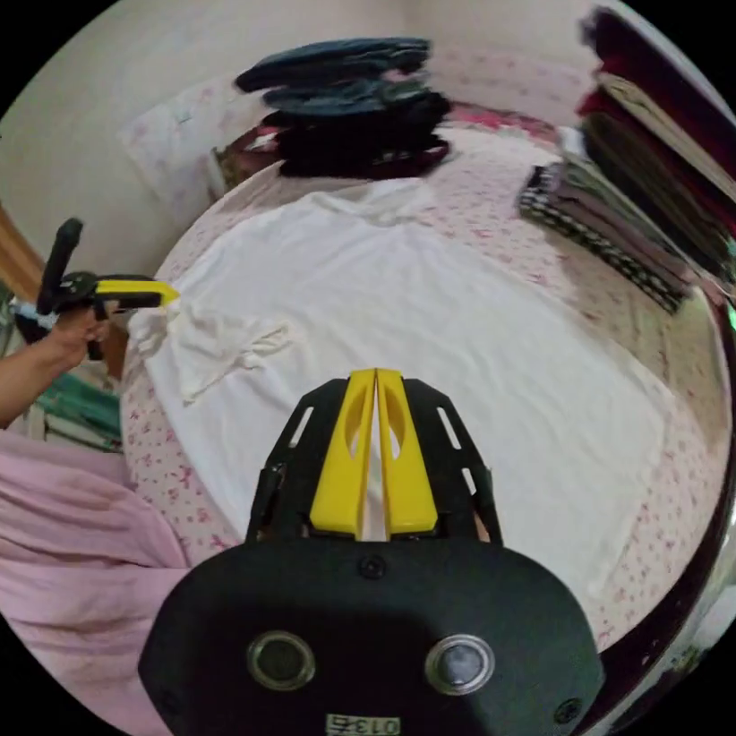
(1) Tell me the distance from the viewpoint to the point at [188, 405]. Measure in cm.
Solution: 28.6
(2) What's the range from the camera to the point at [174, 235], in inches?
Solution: 55.9
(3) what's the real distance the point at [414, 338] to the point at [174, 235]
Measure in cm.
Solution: 214.2
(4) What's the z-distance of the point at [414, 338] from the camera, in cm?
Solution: 28.9
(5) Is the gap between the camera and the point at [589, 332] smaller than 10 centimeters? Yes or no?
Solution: no
